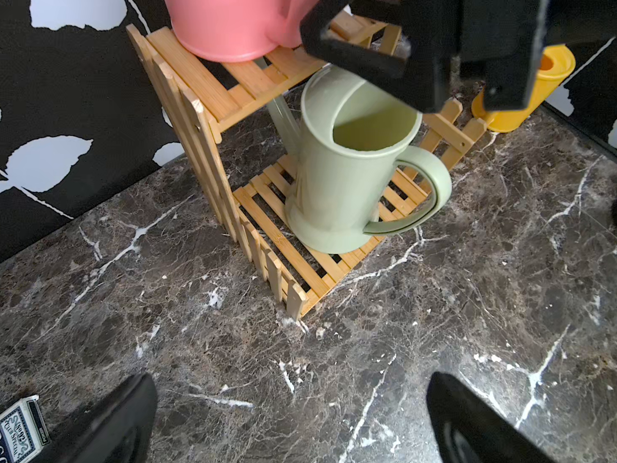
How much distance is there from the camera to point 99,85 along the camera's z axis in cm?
34.5

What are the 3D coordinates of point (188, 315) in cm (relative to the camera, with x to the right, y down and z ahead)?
(-17.4, 11.3, 40.2)

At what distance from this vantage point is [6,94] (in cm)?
29.0

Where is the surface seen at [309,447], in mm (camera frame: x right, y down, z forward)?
(0, 249, 357)

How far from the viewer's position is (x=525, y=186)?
527 mm

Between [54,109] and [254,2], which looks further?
[54,109]

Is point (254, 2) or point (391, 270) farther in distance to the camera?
point (391, 270)

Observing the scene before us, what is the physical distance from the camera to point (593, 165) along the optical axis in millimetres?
554

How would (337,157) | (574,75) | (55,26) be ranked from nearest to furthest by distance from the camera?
(337,157), (55,26), (574,75)

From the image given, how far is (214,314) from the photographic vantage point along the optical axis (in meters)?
0.405

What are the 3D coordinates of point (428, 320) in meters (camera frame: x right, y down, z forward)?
(0.171, 0.120, 0.426)

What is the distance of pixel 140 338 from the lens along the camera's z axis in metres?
0.385

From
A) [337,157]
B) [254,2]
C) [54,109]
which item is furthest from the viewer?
[54,109]

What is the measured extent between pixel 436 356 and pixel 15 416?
541mm

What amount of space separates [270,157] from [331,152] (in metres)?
0.281

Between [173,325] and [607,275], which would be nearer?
[173,325]

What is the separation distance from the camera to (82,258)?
16.52 inches

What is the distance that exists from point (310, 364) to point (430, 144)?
0.335 m

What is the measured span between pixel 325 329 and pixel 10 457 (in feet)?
1.311

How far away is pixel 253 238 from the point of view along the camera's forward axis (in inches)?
10.93

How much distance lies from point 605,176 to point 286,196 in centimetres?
57.6

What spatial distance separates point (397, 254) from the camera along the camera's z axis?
1.516 ft

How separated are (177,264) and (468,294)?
445 millimetres
